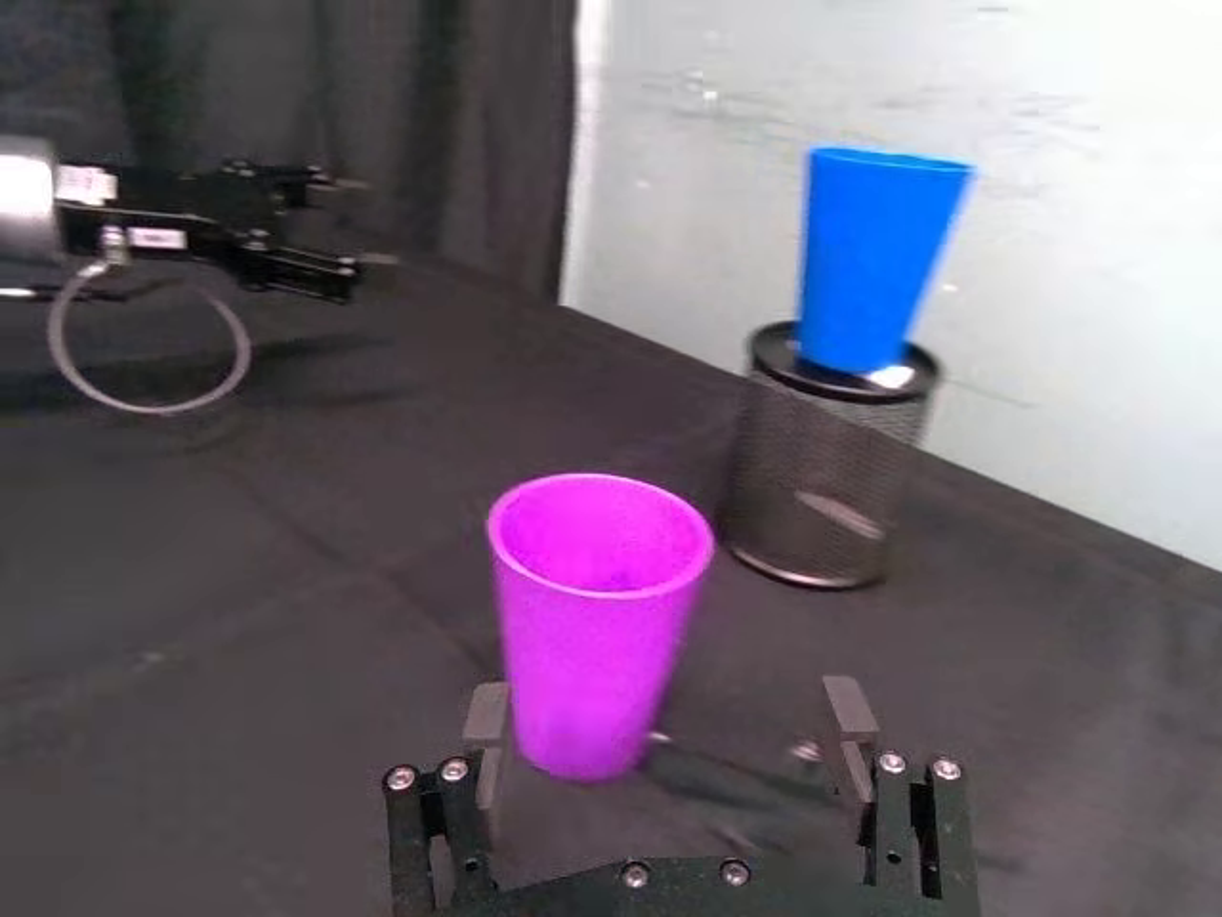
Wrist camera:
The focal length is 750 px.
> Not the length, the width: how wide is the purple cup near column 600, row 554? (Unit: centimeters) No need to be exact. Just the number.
5
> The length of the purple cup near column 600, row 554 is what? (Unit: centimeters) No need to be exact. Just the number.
10
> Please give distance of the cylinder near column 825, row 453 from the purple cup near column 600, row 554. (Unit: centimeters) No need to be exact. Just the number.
11
